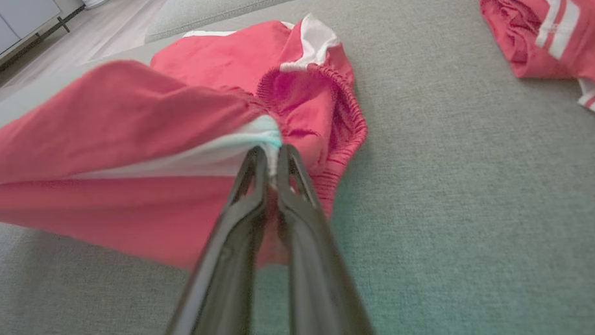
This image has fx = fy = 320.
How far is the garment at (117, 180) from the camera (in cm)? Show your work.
Actual size ~ 8.4 cm
Edge pixels: (78, 80), (148, 258)
Size in pixels = sqrt((148 - 78)**2 + (258 - 80)**2) = 191 px
Depth = focal length * actual size / size in pixels = 320 * 8.4 / 191 = 14.1 cm
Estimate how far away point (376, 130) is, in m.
0.206
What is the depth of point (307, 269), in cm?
6.3
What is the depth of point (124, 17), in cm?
245.0
